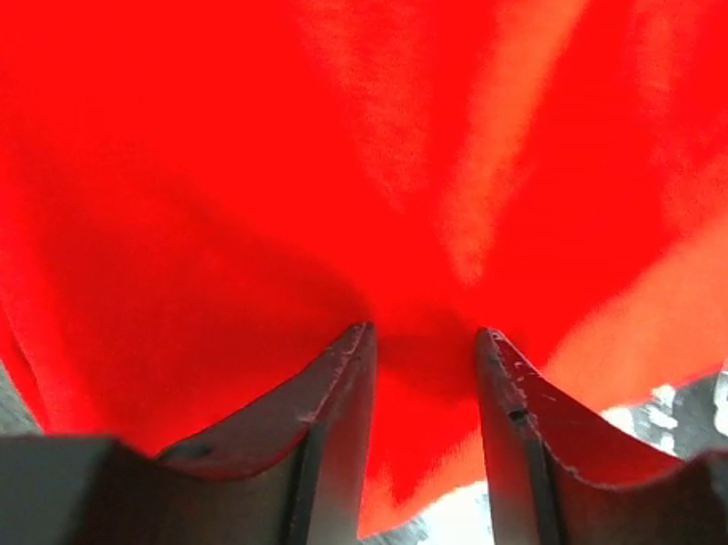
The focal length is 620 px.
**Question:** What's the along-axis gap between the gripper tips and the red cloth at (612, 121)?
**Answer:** 0.045 m.

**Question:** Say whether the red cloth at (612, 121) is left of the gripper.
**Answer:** No.

